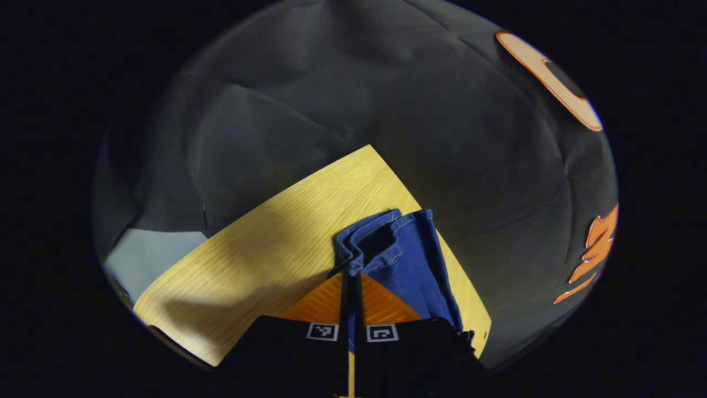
I'd like the distance from the camera to the spot at pixel <326, 99>. I need it in centimetres. Tell me briefly.
Estimated at 29.4cm.
From this vantage point, how far off is the spot at pixel <402, 318> in centimetres? Tell me briefly.
7.6cm from the camera.
Estimate, in the real 3D scene, the distance from the spot at pixel <252, 141> to the spot at pixel <220, 265>. I need it in centimetres. Answer in a sentence.
It's about 38.5cm.
What distance separates the spot at pixel <305, 192> from the camera in centimetres? Tell me briefly.
19.7cm or so.
What's the camera's distance to the spot at pixel <286, 167> in centimetres? Tell me briefly.
Depth: 42.1cm.
Which lies at the greater depth: the spot at pixel <220, 265> or the spot at pixel <252, 141>? Answer in a sentence.
The spot at pixel <252, 141> is farther.
What depth does the camera see the spot at pixel <453, 174> at in centimetres? Answer in a sentence.
That's 30.9cm.
Tell me how far it is between the spot at pixel <305, 192> and the spot at pixel <326, 99>. I need it in centimetres. Tell me briefly.
Around 24.0cm.
